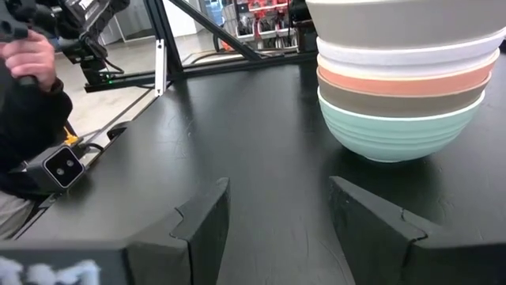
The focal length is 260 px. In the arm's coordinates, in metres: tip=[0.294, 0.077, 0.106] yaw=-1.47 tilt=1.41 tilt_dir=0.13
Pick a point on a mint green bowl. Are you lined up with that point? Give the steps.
Mint green bowl: at (399, 126)
Where the gripper would land if lowered straight down: below the picture
Offset right in the picture ≈ 0.104 m
Offset up in the picture ≈ 0.108 m
Picture right, in the arm's axes = (cos(yaw), sin(yaw)) = (cos(-1.47), sin(-1.47)) = (0.101, -0.995)
Picture up, in the arm's axes = (-sin(yaw), cos(yaw)) = (0.995, 0.101)
Move = offset right * picture right + offset up * picture up = 0.104 * (0.101, -0.995) + 0.108 * (0.995, 0.101) = (0.118, -0.093) m
Goal = tip + move = (0.294, 0.077) + (0.118, -0.093) = (0.412, -0.016) m
Distance to move = sqrt(0.118^2 + (-0.093)^2) = 0.150 m
Lined up (within 0.02 m)? 0.150 >= 0.02, so no
